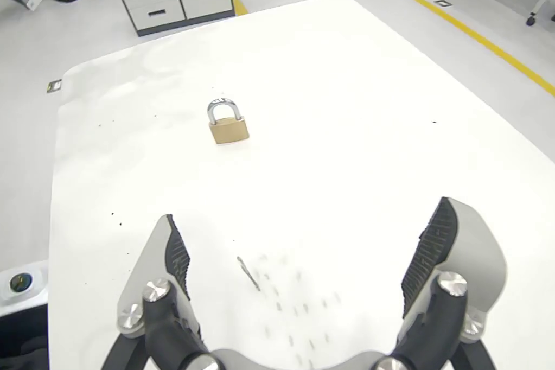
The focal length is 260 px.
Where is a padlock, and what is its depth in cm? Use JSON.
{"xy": [227, 130], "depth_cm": 33.2}
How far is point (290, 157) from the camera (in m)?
0.32
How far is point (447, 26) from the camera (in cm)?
191.2
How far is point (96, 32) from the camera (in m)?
2.04
